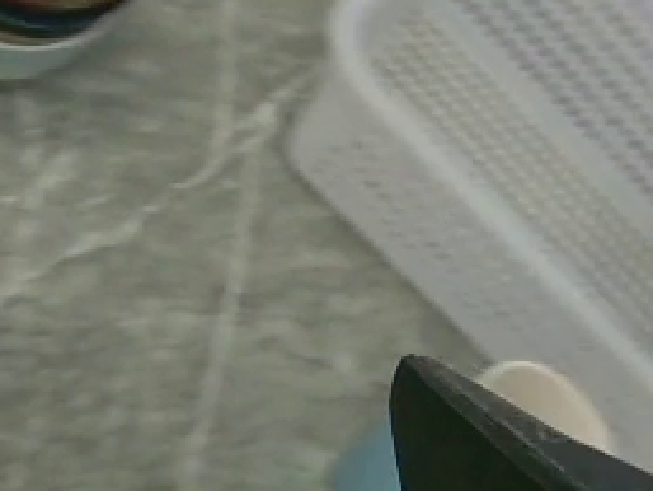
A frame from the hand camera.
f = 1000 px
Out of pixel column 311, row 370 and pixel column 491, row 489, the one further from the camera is pixel column 311, row 370.
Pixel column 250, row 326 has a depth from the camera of 48 centimeters.
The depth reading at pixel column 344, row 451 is 49 centimeters.
